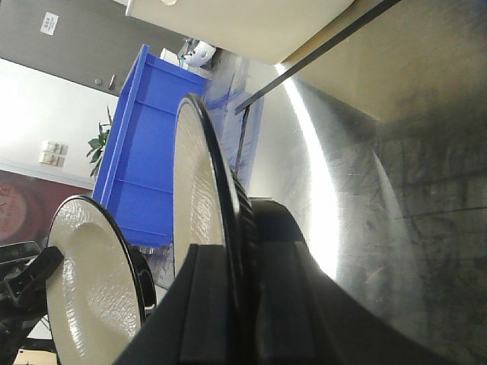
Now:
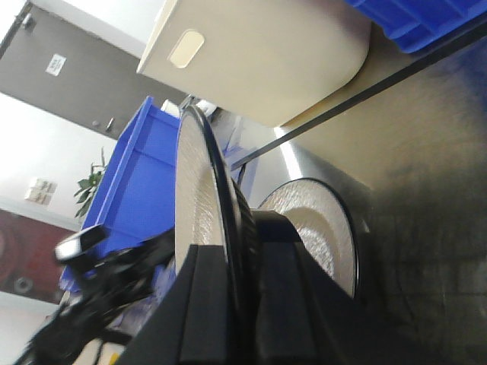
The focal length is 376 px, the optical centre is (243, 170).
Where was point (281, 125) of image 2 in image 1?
[282, 61]
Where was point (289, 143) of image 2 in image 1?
[291, 79]
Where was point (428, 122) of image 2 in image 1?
[436, 38]
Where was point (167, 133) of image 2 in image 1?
[167, 81]
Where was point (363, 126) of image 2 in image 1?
[367, 51]
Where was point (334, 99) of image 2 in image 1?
[335, 26]
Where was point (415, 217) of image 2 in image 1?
[423, 138]
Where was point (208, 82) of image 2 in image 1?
[202, 18]
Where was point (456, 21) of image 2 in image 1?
out of view
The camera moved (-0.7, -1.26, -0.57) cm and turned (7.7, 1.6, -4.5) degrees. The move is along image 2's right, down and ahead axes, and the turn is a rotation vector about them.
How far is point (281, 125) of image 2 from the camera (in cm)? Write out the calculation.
Same point in image 1: (282, 61)
Lens distortion: small
Without the rotation = (282, 61) rotated by (-7.7, -1.6, 4.5) degrees = (277, 117)
Disparity in y = 117 − 125 = -8 px, too small to triangulate
Estimated depth ≈ 62.1 cm
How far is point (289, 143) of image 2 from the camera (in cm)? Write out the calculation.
Same point in image 1: (291, 79)
Lens distortion: small
Without the rotation = (291, 79) rotated by (-7.7, -1.6, 4.5) degrees = (284, 135)
Disparity in y = 135 − 143 = -8 px, too small to triangulate
Estimated depth ≈ 57.3 cm
